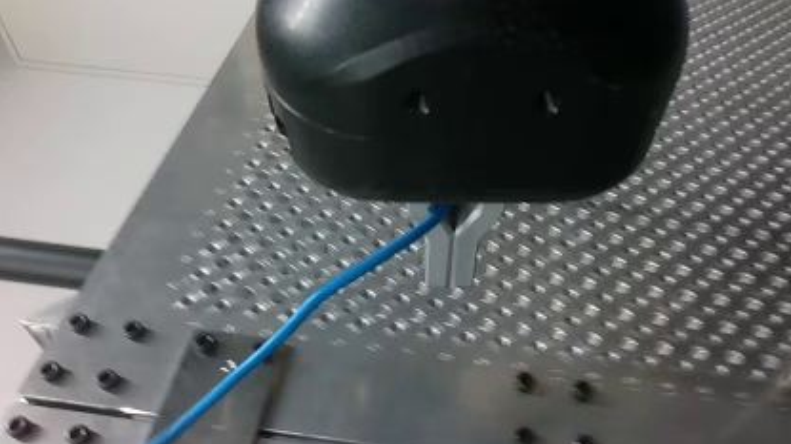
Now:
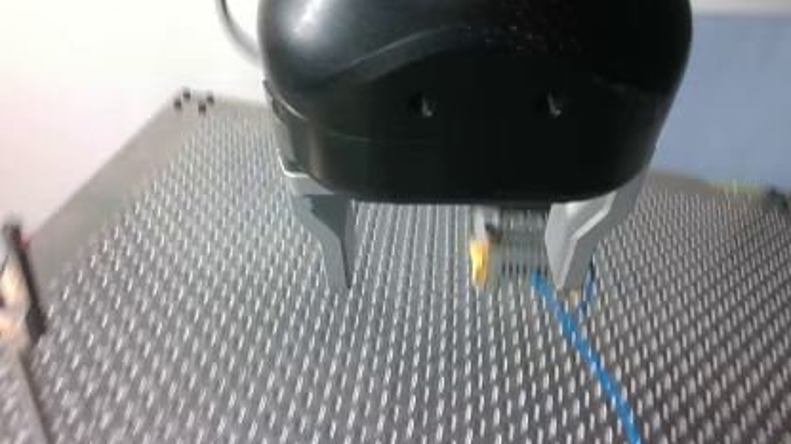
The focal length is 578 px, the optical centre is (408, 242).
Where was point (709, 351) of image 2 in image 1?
out of view
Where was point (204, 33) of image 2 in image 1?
out of view
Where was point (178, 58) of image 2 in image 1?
out of view
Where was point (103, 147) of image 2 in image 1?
out of view
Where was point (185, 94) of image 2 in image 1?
out of view
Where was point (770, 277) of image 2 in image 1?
out of view
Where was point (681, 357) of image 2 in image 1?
out of view
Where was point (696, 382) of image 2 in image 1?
out of view
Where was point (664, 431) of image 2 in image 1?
out of view
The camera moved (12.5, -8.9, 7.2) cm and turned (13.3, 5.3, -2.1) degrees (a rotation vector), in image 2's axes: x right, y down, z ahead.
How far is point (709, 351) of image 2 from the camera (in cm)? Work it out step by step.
Same point in image 1: out of view, so can't triangulate
Depth by eye ≈ 49.7 cm
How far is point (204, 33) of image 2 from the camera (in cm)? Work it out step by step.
Same point in image 1: out of view, so can't triangulate
Depth by eye ≈ 109.1 cm
